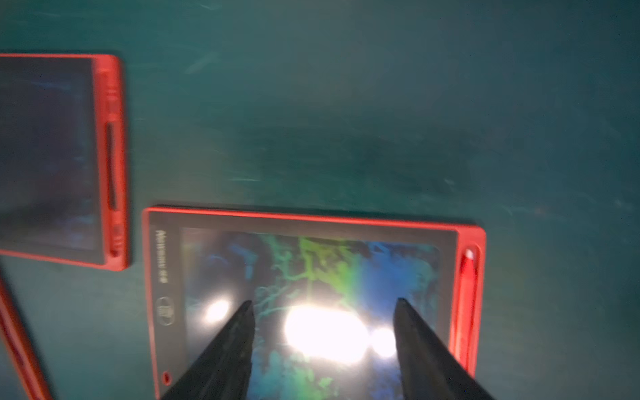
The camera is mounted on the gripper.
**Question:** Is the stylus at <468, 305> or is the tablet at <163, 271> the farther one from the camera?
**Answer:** the tablet

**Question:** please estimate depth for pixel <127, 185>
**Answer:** 16.5 cm

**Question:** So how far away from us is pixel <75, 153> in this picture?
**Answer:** 16.5 cm

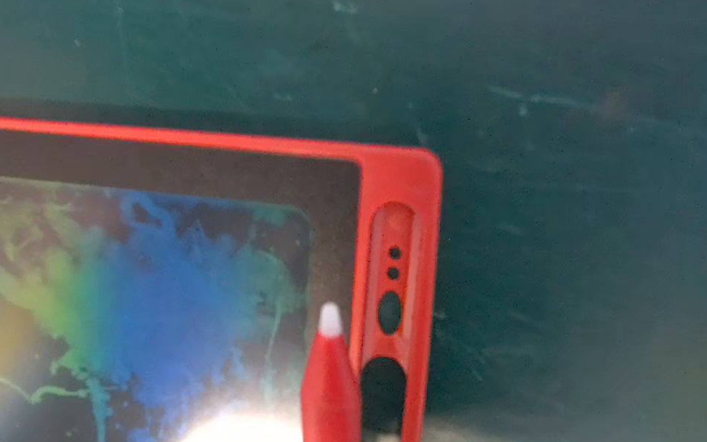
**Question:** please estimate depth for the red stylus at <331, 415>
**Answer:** 7.9 cm

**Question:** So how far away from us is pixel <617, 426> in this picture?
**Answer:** 10.0 cm

